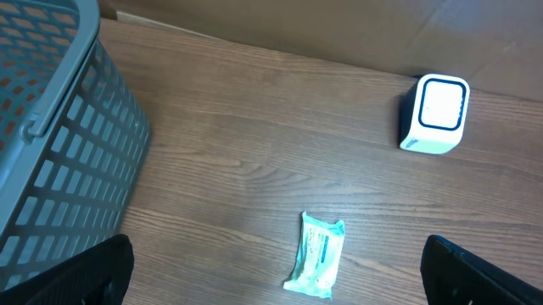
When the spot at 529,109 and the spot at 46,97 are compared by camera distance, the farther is the spot at 529,109.
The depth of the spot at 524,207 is 19.4 inches.
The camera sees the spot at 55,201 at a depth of 11.3 inches.
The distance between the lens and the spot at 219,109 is 21.5 inches.
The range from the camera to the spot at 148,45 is 23.3 inches.
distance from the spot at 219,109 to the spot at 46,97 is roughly 12.8 inches
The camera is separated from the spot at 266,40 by 22.9 inches.
